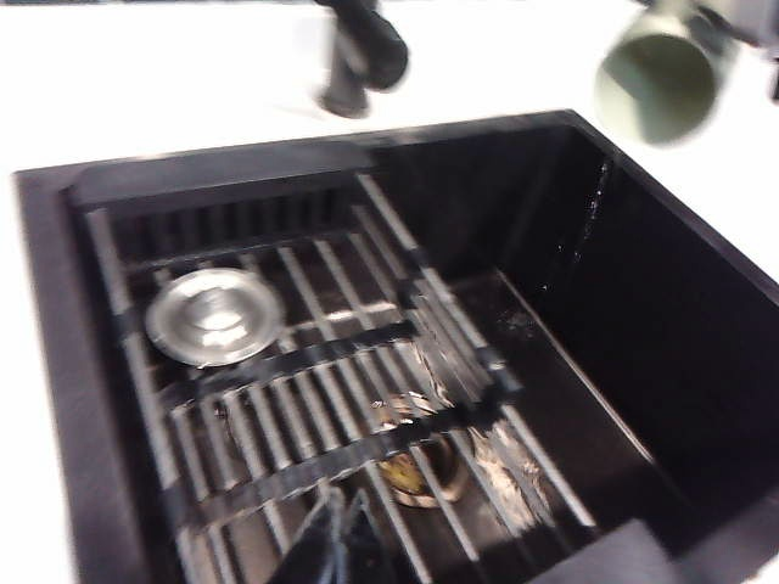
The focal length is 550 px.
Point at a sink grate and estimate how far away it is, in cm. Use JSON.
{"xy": [258, 434], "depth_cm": 35.3}
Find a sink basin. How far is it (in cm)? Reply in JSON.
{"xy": [588, 288], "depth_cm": 57.8}
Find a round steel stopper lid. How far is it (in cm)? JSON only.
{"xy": [214, 316], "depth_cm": 37.7}
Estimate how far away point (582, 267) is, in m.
0.578
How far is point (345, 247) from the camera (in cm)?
48.7
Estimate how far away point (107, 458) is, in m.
0.248
